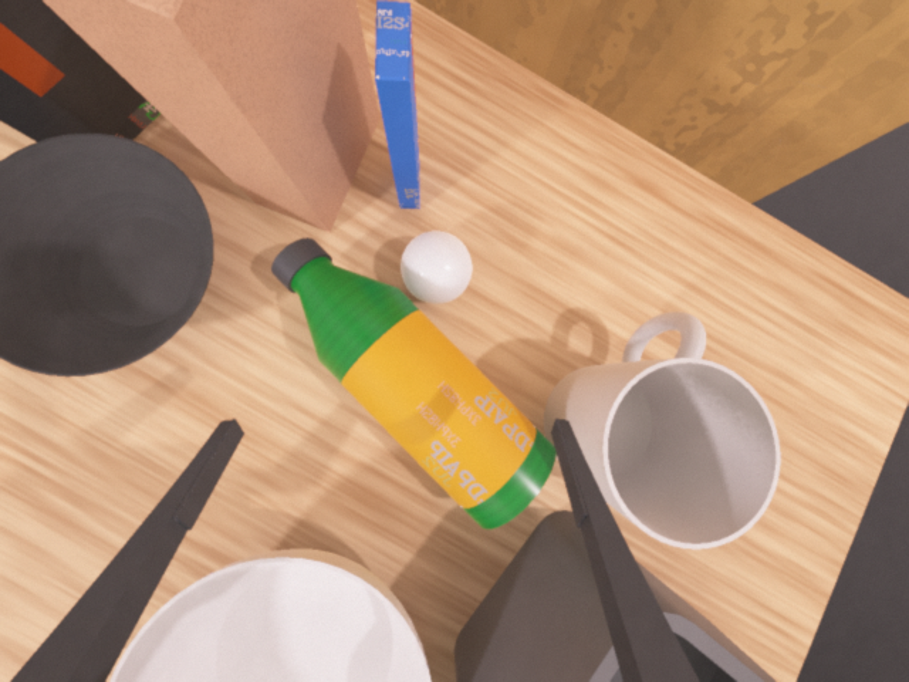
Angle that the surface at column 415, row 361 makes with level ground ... 16 degrees
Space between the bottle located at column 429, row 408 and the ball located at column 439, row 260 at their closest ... 0.2 inches
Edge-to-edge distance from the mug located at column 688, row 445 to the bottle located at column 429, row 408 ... 0.2 inches
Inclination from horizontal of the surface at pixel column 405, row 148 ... 90 degrees
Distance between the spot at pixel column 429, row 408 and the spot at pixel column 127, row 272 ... 8.3 inches
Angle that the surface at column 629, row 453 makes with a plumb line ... 90 degrees
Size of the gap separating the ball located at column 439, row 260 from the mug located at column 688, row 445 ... 3.3 inches
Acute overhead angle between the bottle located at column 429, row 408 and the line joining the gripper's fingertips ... 45 degrees
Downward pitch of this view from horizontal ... 84 degrees
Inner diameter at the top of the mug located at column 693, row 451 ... 3.0 inches
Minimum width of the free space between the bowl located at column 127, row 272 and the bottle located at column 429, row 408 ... 1.2 inches
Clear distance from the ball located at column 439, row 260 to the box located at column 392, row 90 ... 1.1 inches
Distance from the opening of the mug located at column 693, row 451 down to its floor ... 3.1 inches
